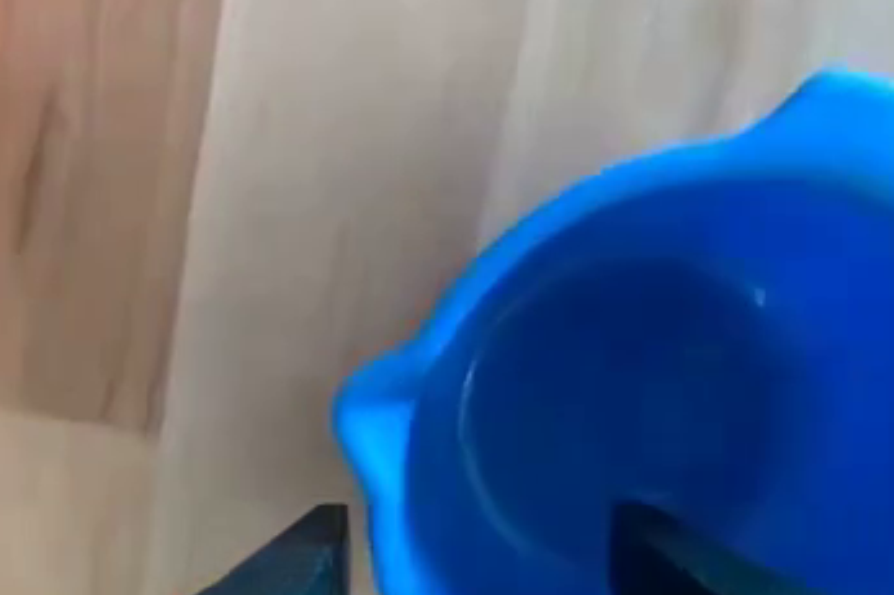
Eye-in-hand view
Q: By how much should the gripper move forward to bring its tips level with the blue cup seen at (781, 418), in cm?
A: 2.1 cm
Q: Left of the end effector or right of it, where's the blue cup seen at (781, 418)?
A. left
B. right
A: B. right
